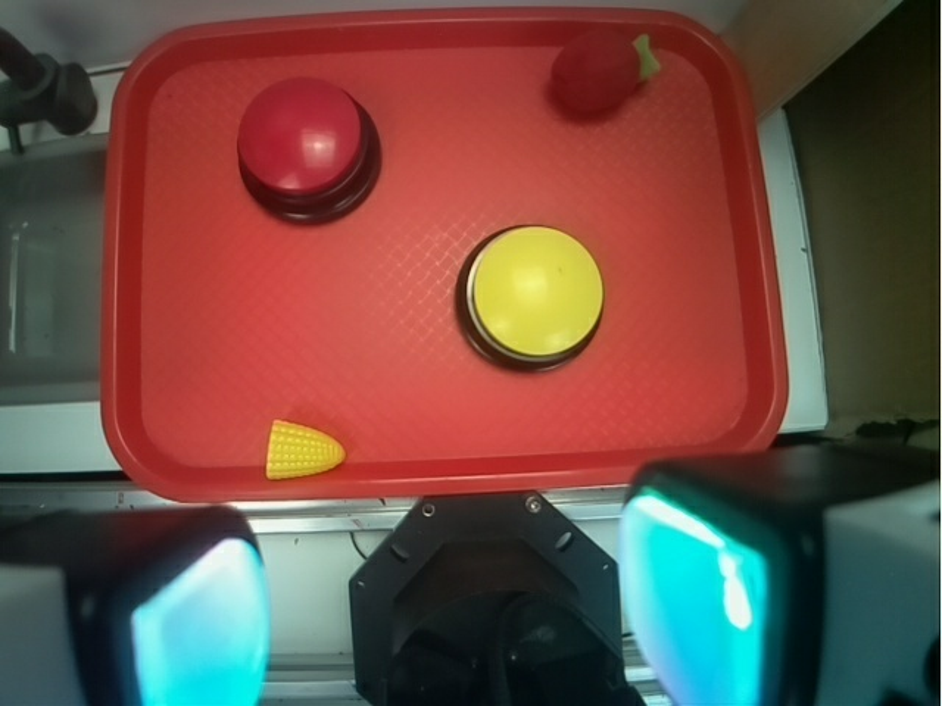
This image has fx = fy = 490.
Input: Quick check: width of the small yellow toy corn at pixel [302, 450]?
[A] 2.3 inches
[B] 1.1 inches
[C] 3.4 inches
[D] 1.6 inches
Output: [B]
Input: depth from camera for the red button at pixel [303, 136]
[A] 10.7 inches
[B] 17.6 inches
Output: [A]
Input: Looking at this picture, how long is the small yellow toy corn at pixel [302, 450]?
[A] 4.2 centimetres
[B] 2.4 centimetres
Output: [A]
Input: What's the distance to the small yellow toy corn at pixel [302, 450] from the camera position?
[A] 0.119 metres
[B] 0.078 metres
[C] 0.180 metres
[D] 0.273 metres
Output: [D]
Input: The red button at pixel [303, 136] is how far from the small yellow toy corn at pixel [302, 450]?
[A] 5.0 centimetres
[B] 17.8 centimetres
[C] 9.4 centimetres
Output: [B]
